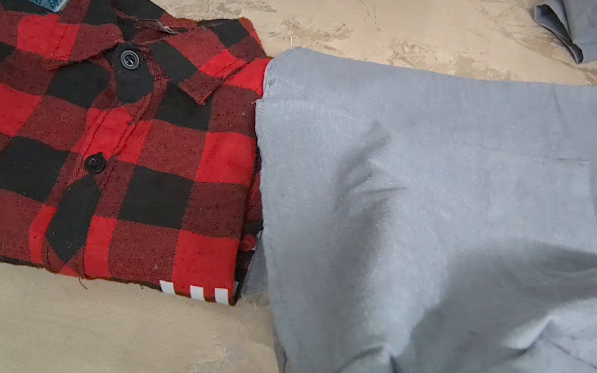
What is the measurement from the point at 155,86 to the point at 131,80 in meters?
0.015

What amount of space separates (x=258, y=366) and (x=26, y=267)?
0.166m

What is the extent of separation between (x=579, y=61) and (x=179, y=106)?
0.433 metres

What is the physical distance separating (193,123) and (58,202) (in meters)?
0.095

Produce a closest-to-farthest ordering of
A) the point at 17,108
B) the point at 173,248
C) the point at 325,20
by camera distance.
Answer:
the point at 173,248 → the point at 17,108 → the point at 325,20

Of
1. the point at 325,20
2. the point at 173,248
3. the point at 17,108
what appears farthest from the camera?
the point at 325,20

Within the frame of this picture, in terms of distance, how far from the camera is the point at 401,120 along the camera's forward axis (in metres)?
0.309

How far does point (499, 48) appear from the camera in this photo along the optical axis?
0.399 metres

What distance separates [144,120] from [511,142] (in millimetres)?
303

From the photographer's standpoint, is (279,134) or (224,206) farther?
(279,134)

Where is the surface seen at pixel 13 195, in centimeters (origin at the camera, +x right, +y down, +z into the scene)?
(-17.2, 0.6, 23.3)

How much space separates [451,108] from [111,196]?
0.283 metres

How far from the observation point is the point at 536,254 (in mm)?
253

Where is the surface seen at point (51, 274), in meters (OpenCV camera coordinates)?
(-0.163, 0.056, 0.250)

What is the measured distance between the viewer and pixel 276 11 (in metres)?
0.398

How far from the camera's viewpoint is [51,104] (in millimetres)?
274

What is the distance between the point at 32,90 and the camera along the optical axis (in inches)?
10.99

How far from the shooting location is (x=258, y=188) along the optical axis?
26.3cm

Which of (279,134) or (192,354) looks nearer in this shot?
(192,354)

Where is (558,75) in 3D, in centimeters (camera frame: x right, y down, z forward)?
(28.8, -11.5, 38.6)

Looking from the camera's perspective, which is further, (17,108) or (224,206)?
(17,108)

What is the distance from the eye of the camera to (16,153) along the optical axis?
0.814 ft

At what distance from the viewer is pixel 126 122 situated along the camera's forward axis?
264 mm
